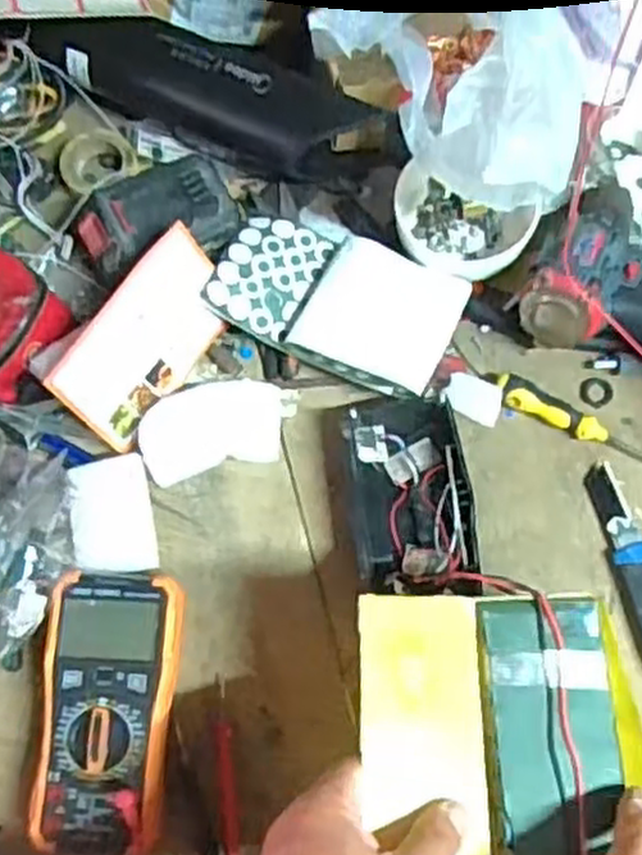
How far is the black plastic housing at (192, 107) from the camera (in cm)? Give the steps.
Edges: (36, 23), (394, 161)
True size ~ 29.7 cm
Apparent size = sqrt((394 - 36)**2 + (161 - 23)**2) = 384 px
Focal length ~ 900 px
Depth = focal length * true size / apparent size = 900 * 29.7 / 384 = 69.6 cm
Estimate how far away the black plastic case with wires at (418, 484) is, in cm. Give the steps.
Edges: (399, 399), (418, 594)
True size ~ 13.8 cm
Apparent size = sqrt((418 - 399)**2 + (594 - 399)**2) = 196 px
Depth = focal length * true size / apparent size = 900 * 13.8 / 196 = 63.4 cm
